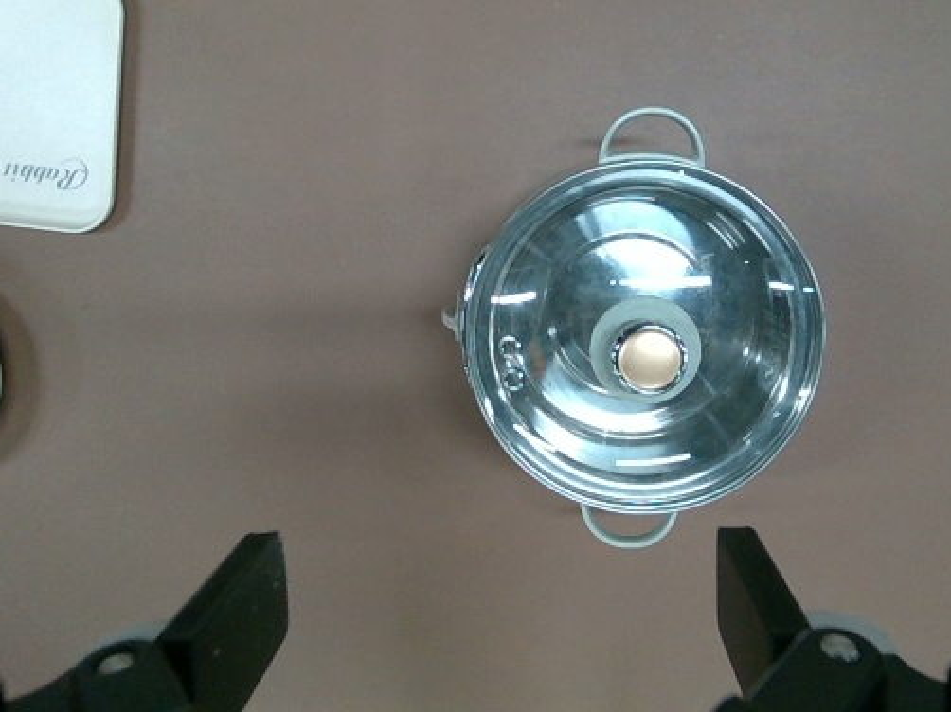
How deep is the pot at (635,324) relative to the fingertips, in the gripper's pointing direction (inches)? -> 11.9 in
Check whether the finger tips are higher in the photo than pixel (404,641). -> Yes
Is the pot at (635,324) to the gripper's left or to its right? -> Right
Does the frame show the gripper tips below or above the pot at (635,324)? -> Below
